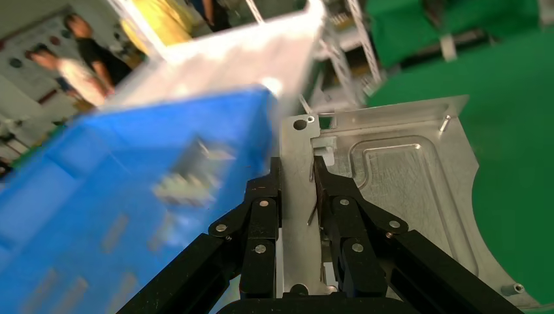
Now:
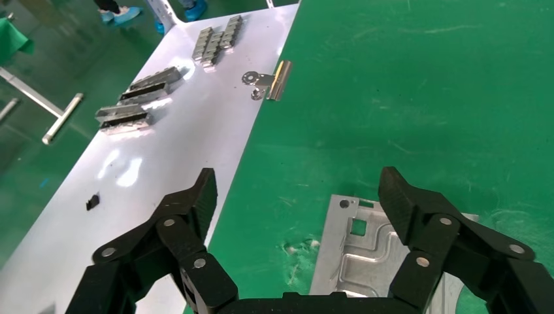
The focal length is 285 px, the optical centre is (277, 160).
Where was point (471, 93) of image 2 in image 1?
[539, 261]
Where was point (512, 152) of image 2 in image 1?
out of view
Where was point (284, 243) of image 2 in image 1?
out of view
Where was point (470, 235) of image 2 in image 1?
on the gripper
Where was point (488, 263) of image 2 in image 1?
on the gripper
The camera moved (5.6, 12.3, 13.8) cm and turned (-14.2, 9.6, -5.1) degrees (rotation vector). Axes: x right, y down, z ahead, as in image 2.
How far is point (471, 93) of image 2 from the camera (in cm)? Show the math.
Same point in image 1: (539, 261)
Lens distortion: small
Corrected for the turn = (539, 261) rotated by (14.2, -9.6, 5.1) degrees = (446, 196)
Disparity in y = 196 − 93 = 103 px
Pixels from centre = 196 − 160 = 36 px
Depth = (focal length × move down − pixels from centre × move ahead) / disparity = (285 × 12.3 − 36 × 13.8) / 103 = (3505.5 − 496.8) / 103 = 3008.7 / 103 = 29.2 cm
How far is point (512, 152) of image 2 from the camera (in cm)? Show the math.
Same point in image 1: out of view, so can't triangulate
Estimated depth ≈ 24.4 cm
